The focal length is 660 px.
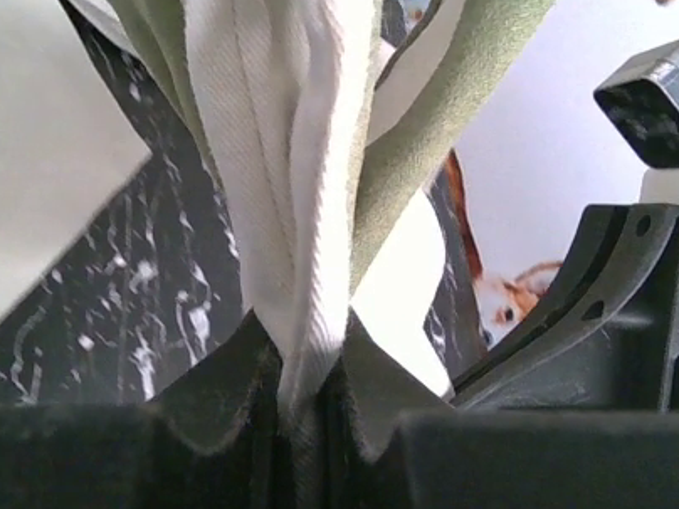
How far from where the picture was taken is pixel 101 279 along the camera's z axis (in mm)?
342

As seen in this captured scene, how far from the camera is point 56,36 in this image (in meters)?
0.33

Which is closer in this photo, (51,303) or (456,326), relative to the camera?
(51,303)

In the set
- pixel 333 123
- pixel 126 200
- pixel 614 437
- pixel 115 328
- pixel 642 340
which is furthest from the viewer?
pixel 126 200

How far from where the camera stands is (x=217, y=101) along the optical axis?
3.74 inches

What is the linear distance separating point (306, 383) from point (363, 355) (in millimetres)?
10

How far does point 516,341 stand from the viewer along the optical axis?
23.7 centimetres

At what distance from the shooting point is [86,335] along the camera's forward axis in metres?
0.33

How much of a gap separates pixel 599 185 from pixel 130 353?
56.8 cm

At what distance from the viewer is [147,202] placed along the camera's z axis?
0.38 m

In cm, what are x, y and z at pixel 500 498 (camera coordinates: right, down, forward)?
(0.8, 1.2, 3.2)

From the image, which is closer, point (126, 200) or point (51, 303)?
point (51, 303)

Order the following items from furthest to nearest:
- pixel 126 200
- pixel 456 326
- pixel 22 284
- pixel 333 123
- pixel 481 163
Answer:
pixel 481 163, pixel 456 326, pixel 126 200, pixel 22 284, pixel 333 123

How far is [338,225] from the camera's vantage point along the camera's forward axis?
9.0cm

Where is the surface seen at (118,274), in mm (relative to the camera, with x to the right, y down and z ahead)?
(-119, 11, 351)

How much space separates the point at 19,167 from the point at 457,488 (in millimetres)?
315

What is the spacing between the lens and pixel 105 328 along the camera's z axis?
0.34 meters

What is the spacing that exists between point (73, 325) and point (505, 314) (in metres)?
0.58

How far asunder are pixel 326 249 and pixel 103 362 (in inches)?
10.85

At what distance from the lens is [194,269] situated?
1.305 feet

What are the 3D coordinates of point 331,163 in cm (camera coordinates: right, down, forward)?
(-0.1, -1.2, 8.6)

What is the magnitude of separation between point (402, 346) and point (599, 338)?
0.08m
